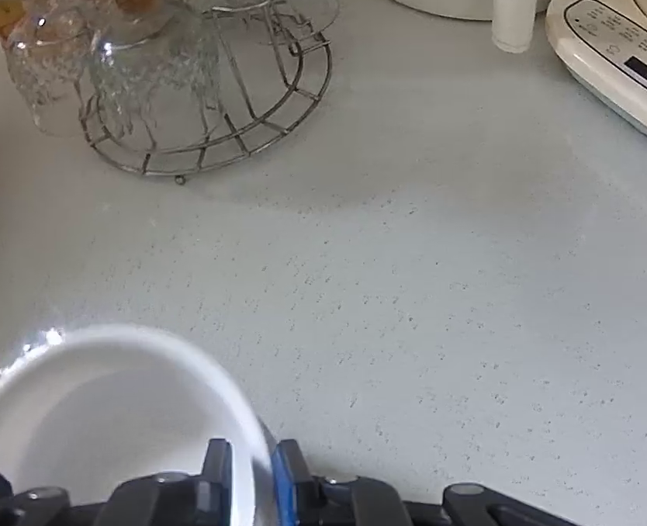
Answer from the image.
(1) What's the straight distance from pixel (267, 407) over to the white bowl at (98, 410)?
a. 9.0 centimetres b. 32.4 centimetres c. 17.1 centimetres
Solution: a.
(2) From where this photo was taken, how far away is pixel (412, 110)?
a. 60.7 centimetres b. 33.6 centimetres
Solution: b.
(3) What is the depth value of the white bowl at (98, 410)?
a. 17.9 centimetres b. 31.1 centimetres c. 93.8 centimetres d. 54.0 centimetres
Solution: a.
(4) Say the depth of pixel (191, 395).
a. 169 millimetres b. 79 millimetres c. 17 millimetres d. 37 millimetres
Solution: a.
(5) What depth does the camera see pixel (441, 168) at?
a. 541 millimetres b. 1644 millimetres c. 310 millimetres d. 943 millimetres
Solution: c.
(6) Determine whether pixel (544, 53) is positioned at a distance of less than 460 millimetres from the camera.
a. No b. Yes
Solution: b.
